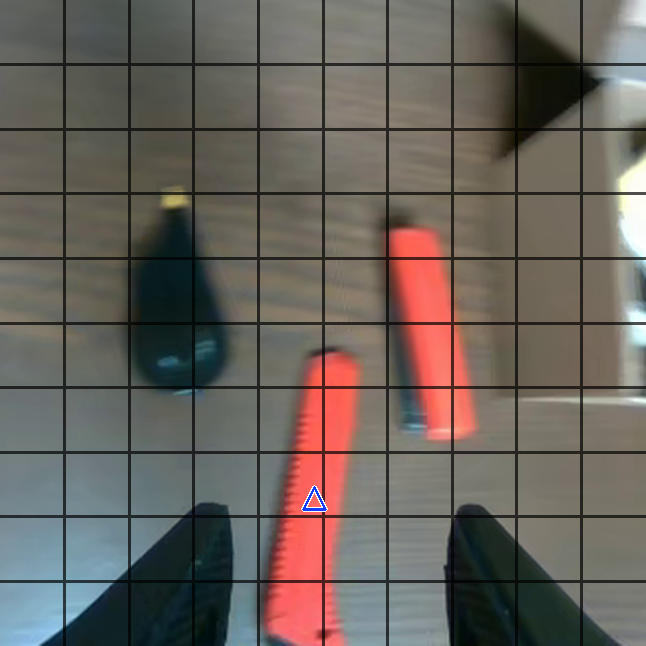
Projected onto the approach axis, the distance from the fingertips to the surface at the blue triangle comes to 0.16 meters.
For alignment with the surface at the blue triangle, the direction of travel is left.
